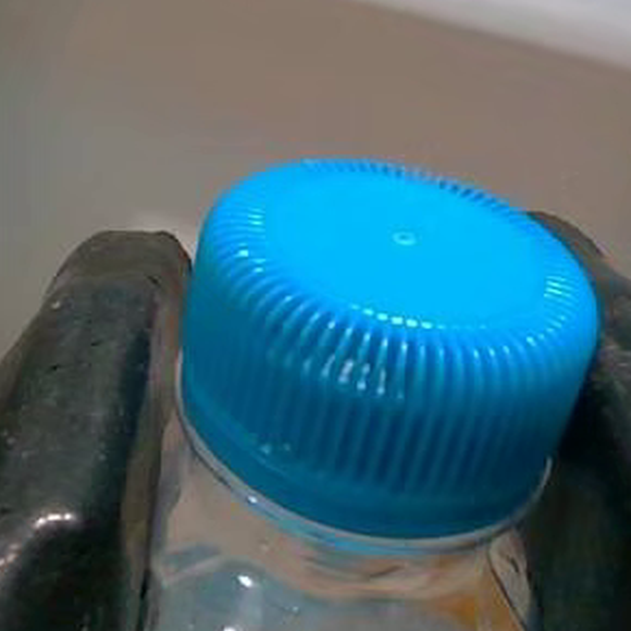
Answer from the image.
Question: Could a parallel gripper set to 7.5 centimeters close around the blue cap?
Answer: yes

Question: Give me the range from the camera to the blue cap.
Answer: around 6 centimeters

